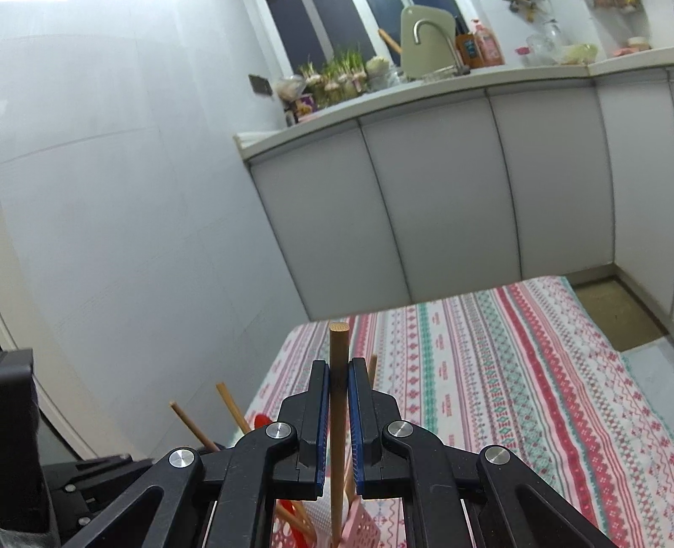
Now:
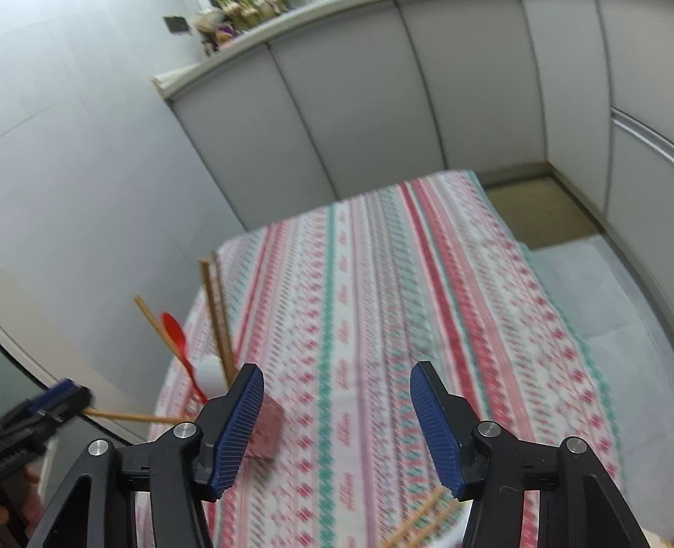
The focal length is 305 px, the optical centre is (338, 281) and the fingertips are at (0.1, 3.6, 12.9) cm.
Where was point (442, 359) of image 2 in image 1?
[561, 478]
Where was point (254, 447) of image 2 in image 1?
out of view
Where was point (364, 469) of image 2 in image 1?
out of view
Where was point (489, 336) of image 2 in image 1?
[605, 451]
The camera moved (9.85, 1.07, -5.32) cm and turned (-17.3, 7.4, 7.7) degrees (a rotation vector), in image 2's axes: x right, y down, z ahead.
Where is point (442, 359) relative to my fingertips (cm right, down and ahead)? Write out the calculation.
Same point in image 1: (561, 478)
Lens distortion: too large to triangulate
Estimated depth ≈ 32.7 cm
Right of the camera ≈ 11.8 cm
Down from the camera ≈ 8.9 cm
From the fingertips = (right, down, depth) − fingertips = (11.8, 8.9, 32.7) − (0.1, 3.6, 12.9) = (11.7, 5.3, 19.8) cm
If I closed now, would that point be between the fingertips? no
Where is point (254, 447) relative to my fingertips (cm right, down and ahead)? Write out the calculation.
Same point in image 1: out of view, so can't triangulate
Estimated depth ≈ 27.8 cm
Right of the camera ≈ -8.8 cm
Down from the camera ≈ 17.3 cm
From the fingertips = (right, down, depth) − fingertips = (-8.8, 17.3, 27.8) − (0.1, 3.6, 12.9) = (-8.9, 13.7, 14.9) cm
If I closed now, would that point be between the fingertips? no
